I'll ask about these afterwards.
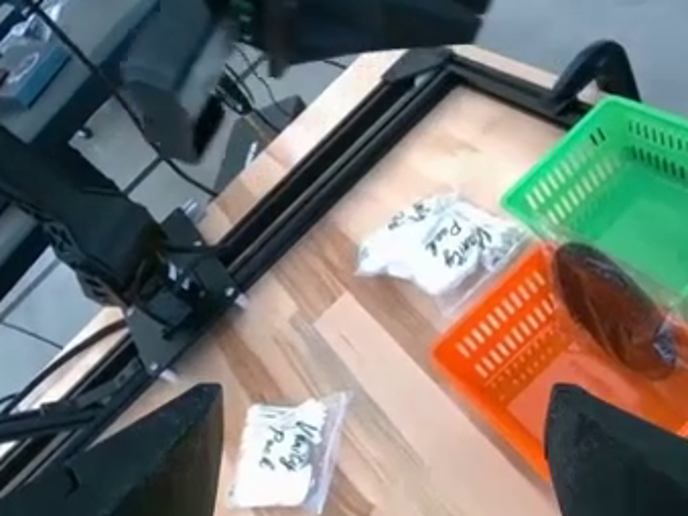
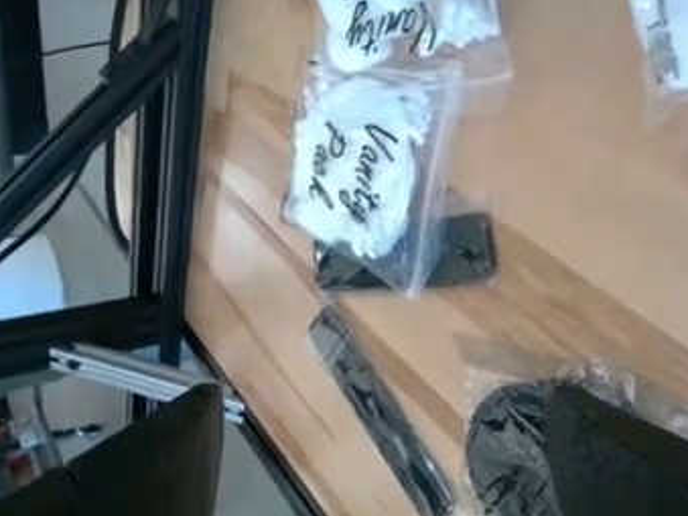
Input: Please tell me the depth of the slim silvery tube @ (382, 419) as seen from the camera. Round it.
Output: 34 cm
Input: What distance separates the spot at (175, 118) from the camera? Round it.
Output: 45 cm
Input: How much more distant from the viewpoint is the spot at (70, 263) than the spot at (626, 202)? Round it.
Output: 366 cm
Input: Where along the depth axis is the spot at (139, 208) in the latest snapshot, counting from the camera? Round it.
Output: 52 cm
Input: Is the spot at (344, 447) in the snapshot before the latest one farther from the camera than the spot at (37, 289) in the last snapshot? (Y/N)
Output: N
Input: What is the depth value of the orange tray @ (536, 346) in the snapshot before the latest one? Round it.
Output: 46 cm
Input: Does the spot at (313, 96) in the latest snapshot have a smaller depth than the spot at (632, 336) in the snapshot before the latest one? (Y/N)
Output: Y
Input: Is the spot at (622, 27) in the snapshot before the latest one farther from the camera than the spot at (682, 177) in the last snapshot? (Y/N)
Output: Y
